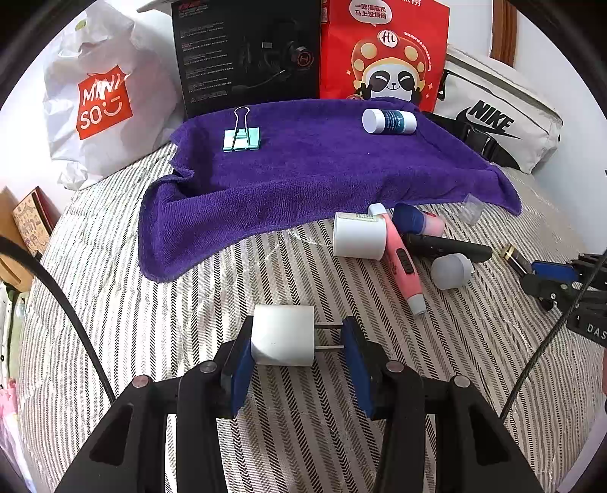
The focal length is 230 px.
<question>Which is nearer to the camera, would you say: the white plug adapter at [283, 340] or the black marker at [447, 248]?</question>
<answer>The white plug adapter</answer>
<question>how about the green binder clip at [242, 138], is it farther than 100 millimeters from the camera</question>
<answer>Yep</answer>
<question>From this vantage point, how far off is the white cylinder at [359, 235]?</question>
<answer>13.5 centimeters</answer>
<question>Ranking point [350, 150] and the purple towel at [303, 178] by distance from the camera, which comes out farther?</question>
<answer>Point [350, 150]</answer>
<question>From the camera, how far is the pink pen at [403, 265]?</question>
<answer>13.2 centimeters</answer>
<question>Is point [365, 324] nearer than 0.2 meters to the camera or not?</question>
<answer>Yep</answer>
